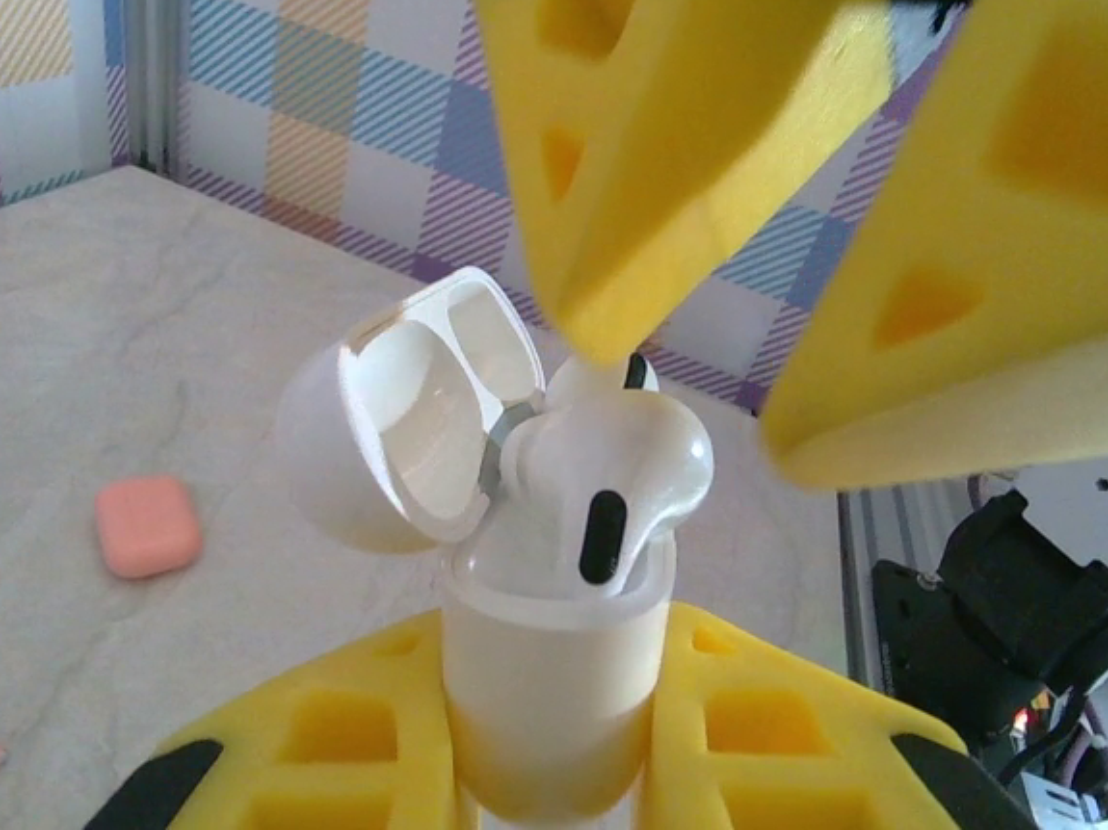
Query: Determine the physical width of the white earbud at pixel (x=606, y=472). I need it in centimeters. Leave out the unit.
Result: 1.7
